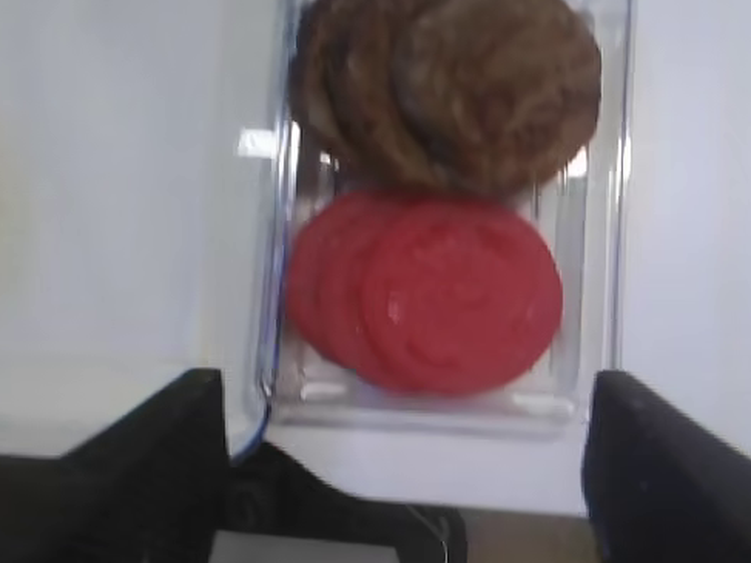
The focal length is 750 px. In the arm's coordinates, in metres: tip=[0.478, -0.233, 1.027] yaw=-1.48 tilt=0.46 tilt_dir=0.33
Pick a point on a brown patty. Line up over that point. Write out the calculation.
Brown patty: at (495, 67)
Going straight down, the gripper lands at: (456, 367)
Gap right in the picture ≈ 0.015 m
Gap up in the picture ≈ 0.111 m
Picture right, in the arm's axes = (cos(yaw), sin(yaw)) = (cos(-1.48), sin(-1.48)) = (0.091, -0.996)
Picture up, in the arm's axes = (-sin(yaw), cos(yaw)) = (0.996, 0.091)
Move = gap right × picture right + gap up × picture up = 0.015 × (0.091, -0.996) + 0.111 × (0.996, 0.091) = (0.112, -0.005) m
New position = tip + move = (0.478, -0.233) + (0.112, -0.005) = (0.590, -0.238) m
Distance to move = √(0.112² + (-0.005)²) = 0.112 m
Lined up to begin with (within 0.02 m)? 0.112 ≥ 0.02, so no
